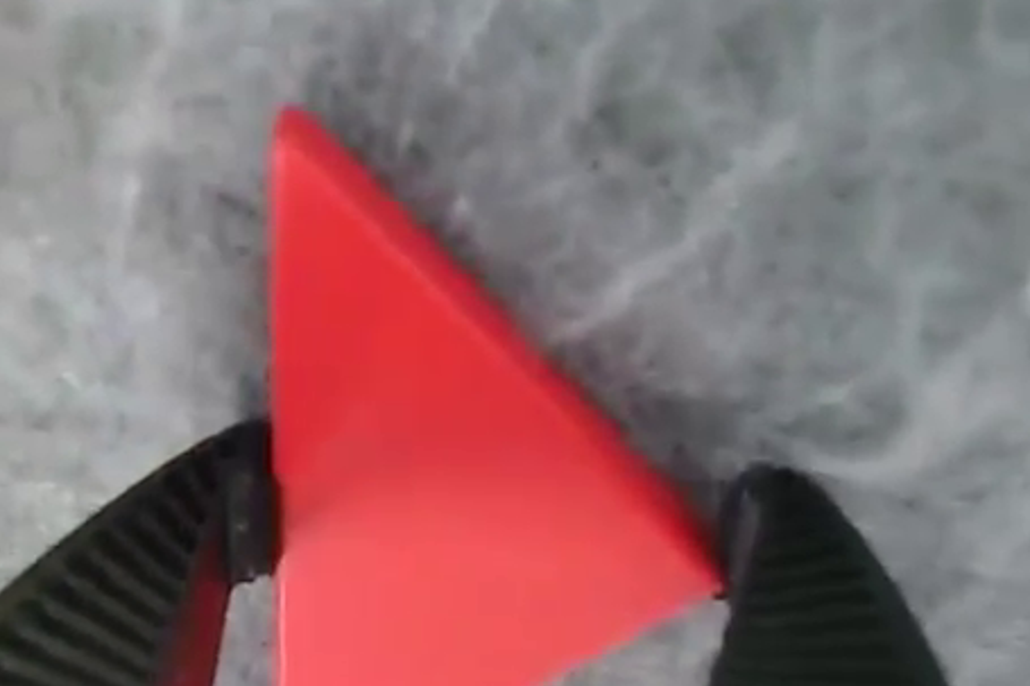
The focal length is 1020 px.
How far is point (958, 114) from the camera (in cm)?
9.2
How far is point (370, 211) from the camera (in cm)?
9.3
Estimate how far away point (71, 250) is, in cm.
10.3
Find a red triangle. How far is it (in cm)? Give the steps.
Position in the image: (481, 539)
Endpoints: (275, 462), (640, 457)
Apparent span = √((640 - 275)² + (462 - 457)²) = 365 px
Actual span ≈ 3.9 cm
Depth = focal length × actual span / apparent span = 1020 × 3.9 / 365 = 10.9 cm
